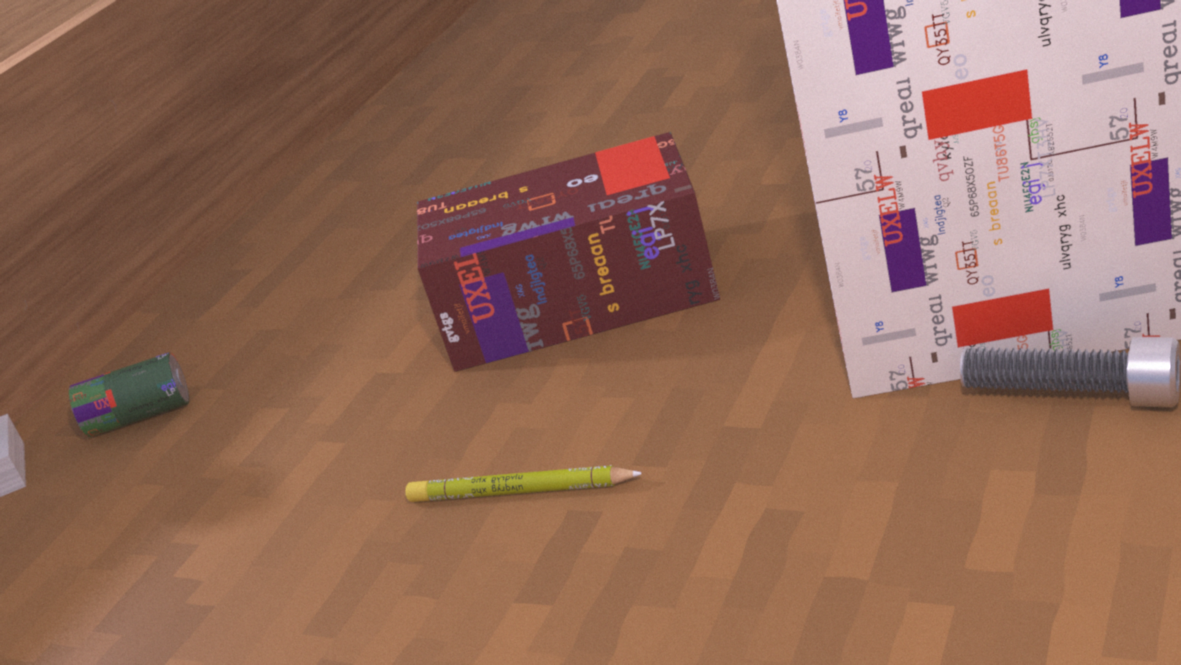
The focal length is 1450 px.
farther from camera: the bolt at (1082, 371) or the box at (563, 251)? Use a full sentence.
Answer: From the camera's viewpoint, the farther of the bolt at (1082, 371) and the box at (563, 251) is the box.
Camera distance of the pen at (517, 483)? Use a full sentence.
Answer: The range from the camera to the pen at (517, 483) is 70.8 cm.
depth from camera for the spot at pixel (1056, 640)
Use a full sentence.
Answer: The spot at pixel (1056, 640) lies at roughly 55.1 cm from the camera.
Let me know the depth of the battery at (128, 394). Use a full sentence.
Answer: The estimated depth of the battery at (128, 394) from the camera is 85.1 cm.
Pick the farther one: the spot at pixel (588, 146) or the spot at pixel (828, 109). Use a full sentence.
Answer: For the spot at pixel (588, 146) versus the spot at pixel (828, 109), the deeper object is the spot at pixel (588, 146).
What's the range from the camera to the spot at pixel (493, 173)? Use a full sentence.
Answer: The distance from the camera to the spot at pixel (493, 173) is 105.1 cm.
